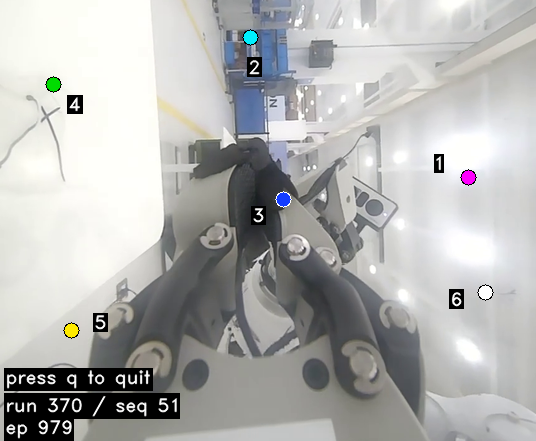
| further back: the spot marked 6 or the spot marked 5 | the spot marked 6 |
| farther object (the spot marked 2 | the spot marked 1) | the spot marked 2 |
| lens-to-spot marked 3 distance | 0.4 ft |
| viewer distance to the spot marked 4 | 0.9 ft |
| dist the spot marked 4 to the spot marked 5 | 4.7 ft |
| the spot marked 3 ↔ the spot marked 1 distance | 17.9 ft |
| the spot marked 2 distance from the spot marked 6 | 19.7 ft |
